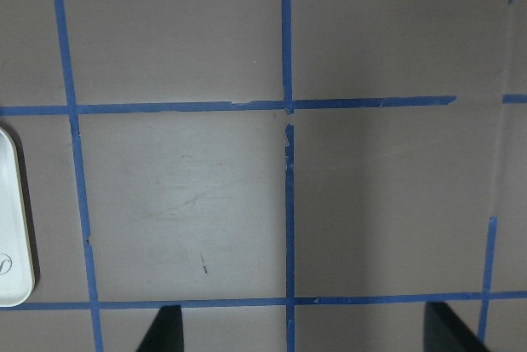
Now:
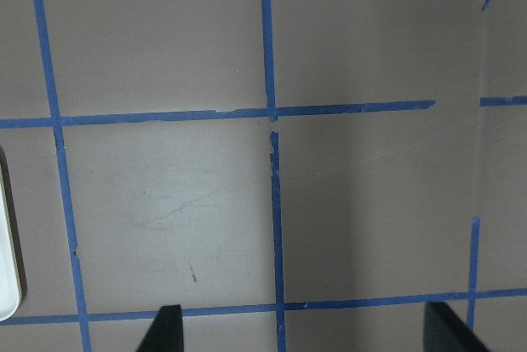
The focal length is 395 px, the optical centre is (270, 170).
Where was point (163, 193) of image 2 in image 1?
[176, 184]
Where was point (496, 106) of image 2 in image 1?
[519, 104]
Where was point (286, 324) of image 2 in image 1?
[296, 318]
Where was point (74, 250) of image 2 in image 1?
[87, 238]
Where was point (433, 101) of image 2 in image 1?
[454, 97]
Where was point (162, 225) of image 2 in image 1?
[174, 216]
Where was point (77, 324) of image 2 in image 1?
[89, 311]
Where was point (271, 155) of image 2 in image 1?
[286, 148]
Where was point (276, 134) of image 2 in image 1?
[291, 127]
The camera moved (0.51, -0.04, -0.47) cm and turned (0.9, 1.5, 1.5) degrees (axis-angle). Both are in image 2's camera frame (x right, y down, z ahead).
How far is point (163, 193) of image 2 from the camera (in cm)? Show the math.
Same point in image 1: (176, 184)
Lens distortion: small
With the camera's turn undone = (176, 184) rotated by (-0.9, -1.5, -1.5) degrees = (165, 193)
Disparity in x = 165 − 163 = 2 px, too small to triangulate
Depth ≈ 45.7 cm
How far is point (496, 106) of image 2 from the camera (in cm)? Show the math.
Same point in image 1: (519, 104)
Lens distortion: small
With the camera's turn undone = (519, 104) rotated by (-0.9, -1.5, -1.5) degrees = (502, 105)
Disparity in x = 502 − 496 = 6 px, too small to triangulate
Depth ≈ 45.2 cm
